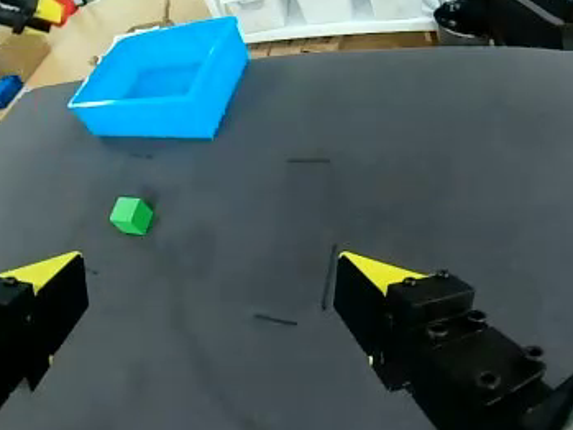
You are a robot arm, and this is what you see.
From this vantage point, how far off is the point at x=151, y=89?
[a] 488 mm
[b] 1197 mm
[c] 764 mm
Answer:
a
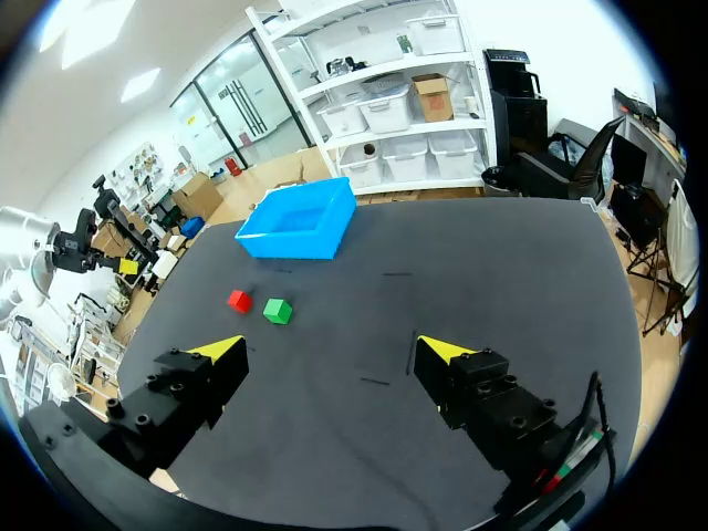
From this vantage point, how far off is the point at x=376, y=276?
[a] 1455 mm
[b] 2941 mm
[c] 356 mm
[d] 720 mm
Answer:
c
